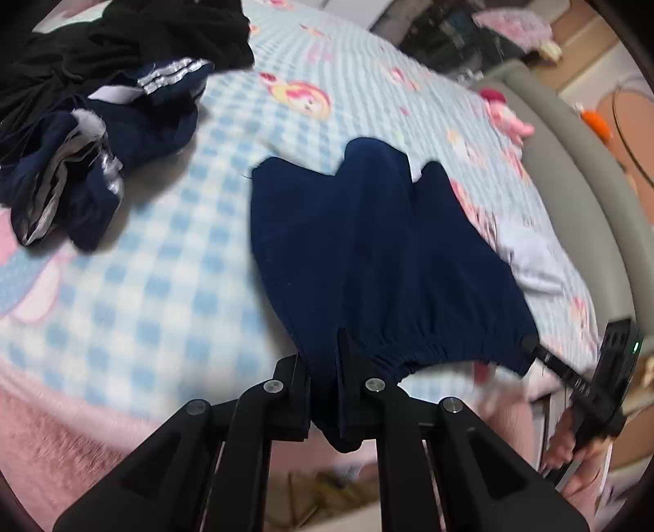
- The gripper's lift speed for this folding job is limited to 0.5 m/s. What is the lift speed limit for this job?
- The lift speed limit is 0.5 m/s.
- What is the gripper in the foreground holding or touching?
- A navy blue garment.
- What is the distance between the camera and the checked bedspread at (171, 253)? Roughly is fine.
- About 14cm.
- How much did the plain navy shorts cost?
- Can't tell from the photo.
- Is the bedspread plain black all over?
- No, it has a light blue and white checked pattern with pink designs.
